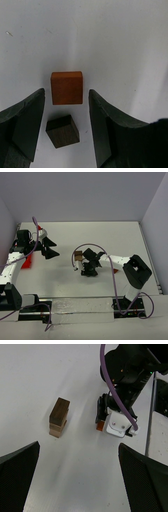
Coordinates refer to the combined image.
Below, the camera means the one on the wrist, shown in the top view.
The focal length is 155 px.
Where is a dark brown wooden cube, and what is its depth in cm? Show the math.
Location: (62, 130)
Edge pixels: (58, 118), (66, 145)
Size in the image = √((66 - 58)² + (145 - 118)²) = 28 px
Actual size ≈ 3.2 cm
Distance = focal length · actual size / size in the image = 155 · 3.2 / 28 = 17.7 cm
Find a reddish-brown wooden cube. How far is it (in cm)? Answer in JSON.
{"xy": [66, 82], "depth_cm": 14.2}
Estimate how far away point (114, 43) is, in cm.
14.1
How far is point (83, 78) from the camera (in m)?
0.156
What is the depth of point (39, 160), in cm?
20.5
